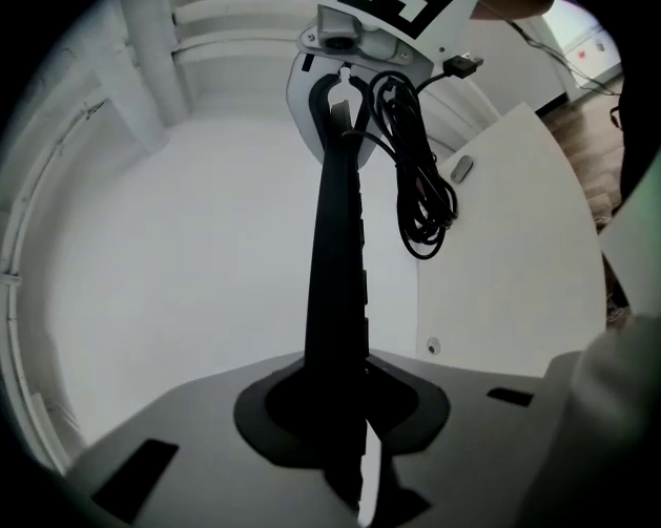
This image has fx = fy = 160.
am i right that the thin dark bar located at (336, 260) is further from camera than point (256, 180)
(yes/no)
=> no
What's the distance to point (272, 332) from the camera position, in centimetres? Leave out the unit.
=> 46.5
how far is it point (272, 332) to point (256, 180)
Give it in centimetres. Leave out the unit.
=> 54.9
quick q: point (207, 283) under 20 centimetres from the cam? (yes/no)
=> no
